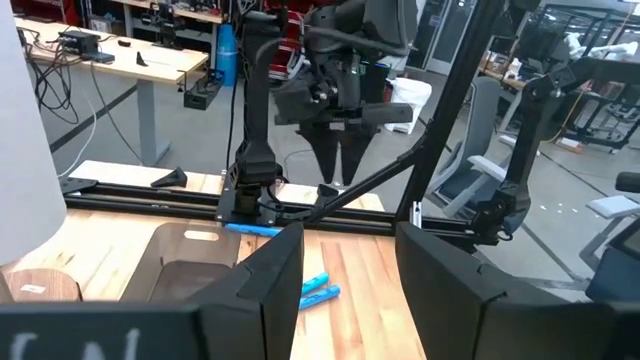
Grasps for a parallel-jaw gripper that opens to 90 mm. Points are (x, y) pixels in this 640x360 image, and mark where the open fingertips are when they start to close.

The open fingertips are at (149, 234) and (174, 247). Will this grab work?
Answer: Yes

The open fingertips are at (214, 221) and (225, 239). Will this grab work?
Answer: No

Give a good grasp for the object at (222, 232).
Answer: [[139, 244], [164, 268]]

